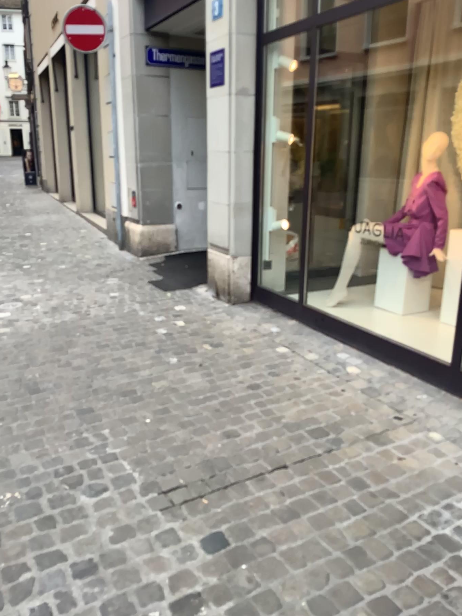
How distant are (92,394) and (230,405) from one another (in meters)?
0.82

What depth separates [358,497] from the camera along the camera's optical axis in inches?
86.3

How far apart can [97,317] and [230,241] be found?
1.31 meters

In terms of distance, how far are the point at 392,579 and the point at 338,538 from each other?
24 centimetres

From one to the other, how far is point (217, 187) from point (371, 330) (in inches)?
73.0

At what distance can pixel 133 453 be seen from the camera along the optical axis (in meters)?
2.53

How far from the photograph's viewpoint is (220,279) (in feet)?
15.9

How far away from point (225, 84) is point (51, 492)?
3384 millimetres

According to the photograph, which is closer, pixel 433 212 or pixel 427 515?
pixel 427 515

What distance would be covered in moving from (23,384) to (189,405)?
3.57 ft

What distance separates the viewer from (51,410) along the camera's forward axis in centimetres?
297

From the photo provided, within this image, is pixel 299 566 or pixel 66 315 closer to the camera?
pixel 299 566

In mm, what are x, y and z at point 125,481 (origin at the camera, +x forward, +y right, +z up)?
(2318, -449, -741)

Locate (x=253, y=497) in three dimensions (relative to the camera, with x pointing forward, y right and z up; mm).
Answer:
(2205, 92, -766)

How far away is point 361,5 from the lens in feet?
11.0

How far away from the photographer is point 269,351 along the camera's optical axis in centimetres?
373

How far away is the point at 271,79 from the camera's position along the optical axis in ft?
14.7

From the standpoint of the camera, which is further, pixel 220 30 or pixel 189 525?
pixel 220 30

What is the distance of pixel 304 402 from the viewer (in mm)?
3001

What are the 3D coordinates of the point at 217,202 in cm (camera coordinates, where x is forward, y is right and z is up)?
(466, -11, 92)

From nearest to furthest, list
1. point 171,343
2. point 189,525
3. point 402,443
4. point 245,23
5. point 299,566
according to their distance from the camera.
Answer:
point 299,566, point 189,525, point 402,443, point 171,343, point 245,23

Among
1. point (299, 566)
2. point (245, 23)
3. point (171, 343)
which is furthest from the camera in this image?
point (245, 23)

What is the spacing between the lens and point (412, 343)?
3552 millimetres
